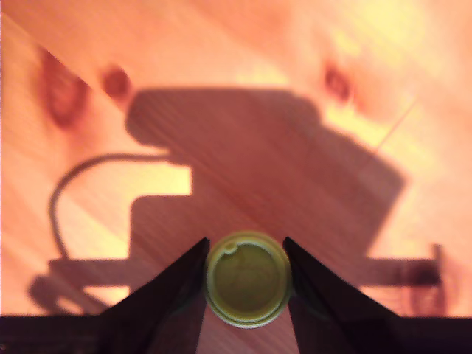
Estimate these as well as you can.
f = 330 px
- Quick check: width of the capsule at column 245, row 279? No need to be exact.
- Approximately 3 centimeters.
